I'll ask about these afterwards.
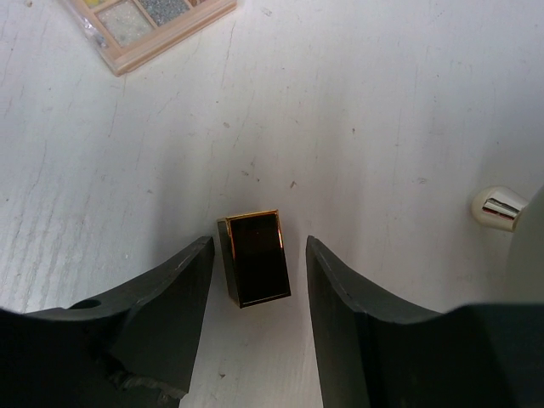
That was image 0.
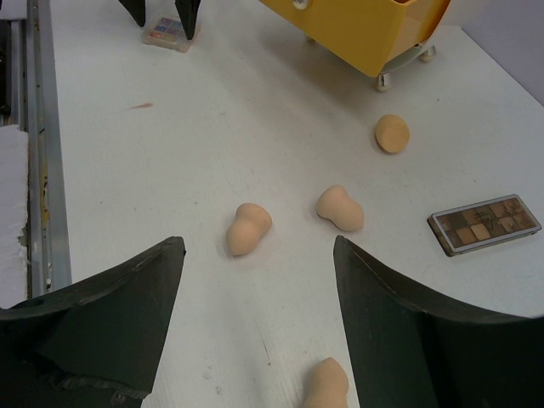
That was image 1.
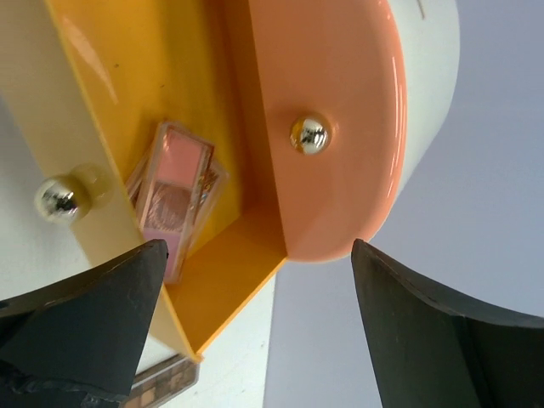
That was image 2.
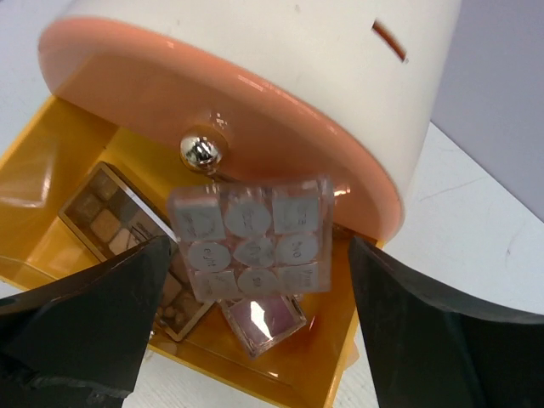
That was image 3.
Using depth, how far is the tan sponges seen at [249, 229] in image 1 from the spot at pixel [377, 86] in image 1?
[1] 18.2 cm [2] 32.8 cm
2
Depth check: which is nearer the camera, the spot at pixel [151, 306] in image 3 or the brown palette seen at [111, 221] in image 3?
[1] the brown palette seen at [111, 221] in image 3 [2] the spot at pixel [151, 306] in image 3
2
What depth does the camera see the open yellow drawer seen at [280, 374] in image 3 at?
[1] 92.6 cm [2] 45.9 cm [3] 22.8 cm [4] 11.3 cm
3
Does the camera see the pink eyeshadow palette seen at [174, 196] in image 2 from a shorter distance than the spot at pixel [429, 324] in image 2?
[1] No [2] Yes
1
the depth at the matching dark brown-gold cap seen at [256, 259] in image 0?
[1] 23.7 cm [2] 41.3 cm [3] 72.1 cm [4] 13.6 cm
4
